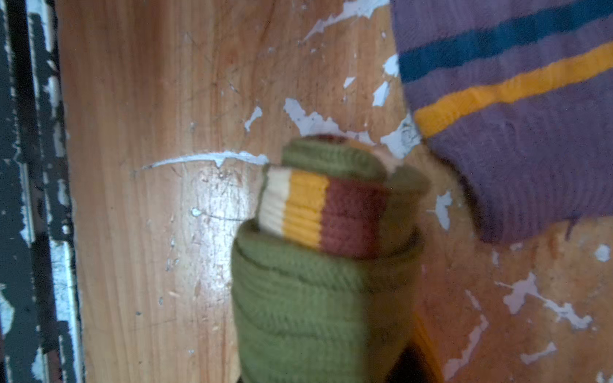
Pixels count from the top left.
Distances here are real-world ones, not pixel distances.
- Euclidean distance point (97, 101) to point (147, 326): 9.5 centimetres
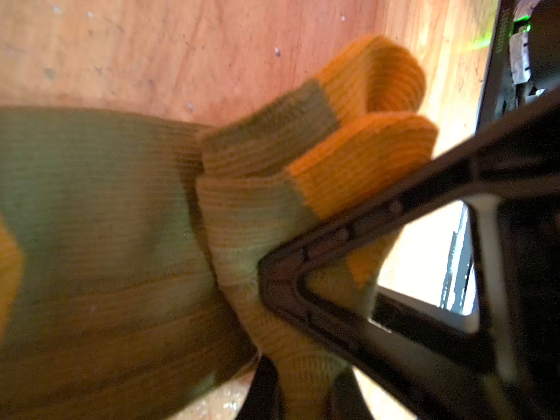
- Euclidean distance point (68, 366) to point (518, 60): 29.2 centimetres
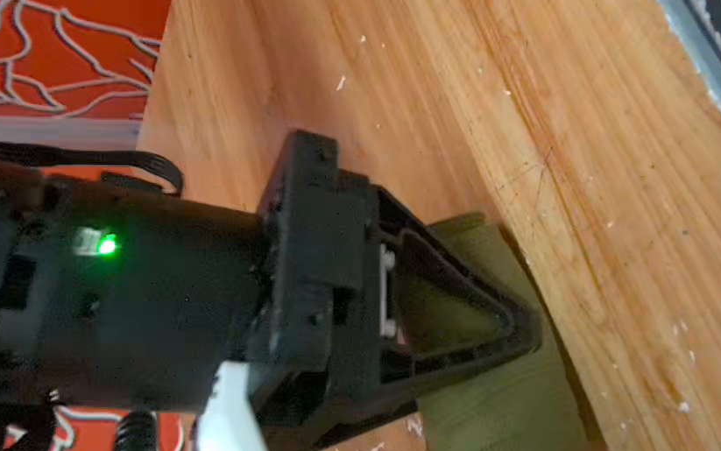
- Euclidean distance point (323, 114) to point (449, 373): 22.9 centimetres
